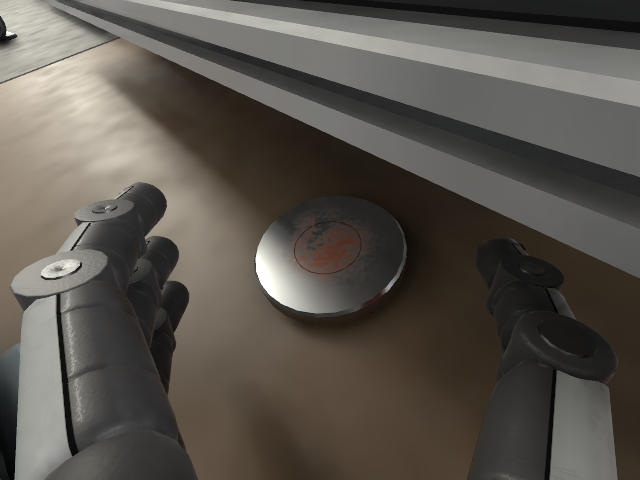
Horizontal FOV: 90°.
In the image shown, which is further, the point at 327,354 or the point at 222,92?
the point at 222,92

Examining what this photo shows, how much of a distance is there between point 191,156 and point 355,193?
17.8 centimetres

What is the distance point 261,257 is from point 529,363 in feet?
0.483

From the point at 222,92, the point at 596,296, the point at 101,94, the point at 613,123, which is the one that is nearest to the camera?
the point at 613,123

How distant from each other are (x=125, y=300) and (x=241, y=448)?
0.349 feet

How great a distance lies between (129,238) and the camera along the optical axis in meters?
0.091

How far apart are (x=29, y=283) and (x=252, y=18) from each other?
3.54 inches

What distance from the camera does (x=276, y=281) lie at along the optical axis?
0.181 m

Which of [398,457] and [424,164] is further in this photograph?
[398,457]

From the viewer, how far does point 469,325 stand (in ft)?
0.516

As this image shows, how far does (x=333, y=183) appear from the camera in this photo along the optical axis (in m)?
0.248

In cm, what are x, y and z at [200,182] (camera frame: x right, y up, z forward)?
(-10.5, 5.1, 28.1)

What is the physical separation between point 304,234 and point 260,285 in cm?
4.2

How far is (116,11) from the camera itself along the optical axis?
203 millimetres

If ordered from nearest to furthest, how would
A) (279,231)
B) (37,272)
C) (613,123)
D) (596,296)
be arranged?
1. (613,123)
2. (37,272)
3. (596,296)
4. (279,231)

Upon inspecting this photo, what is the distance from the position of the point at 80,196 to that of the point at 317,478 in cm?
31.5

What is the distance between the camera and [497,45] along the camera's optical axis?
0.054 meters

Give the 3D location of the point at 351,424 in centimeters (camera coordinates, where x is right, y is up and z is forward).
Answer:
(1.4, -8.0, 13.8)

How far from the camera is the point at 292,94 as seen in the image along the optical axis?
0.100 metres

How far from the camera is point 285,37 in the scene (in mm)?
86

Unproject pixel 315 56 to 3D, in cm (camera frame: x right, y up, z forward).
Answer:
(-0.1, 4.7, 8.1)

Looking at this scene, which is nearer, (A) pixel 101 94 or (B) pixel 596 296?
(B) pixel 596 296

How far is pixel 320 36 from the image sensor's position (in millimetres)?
77
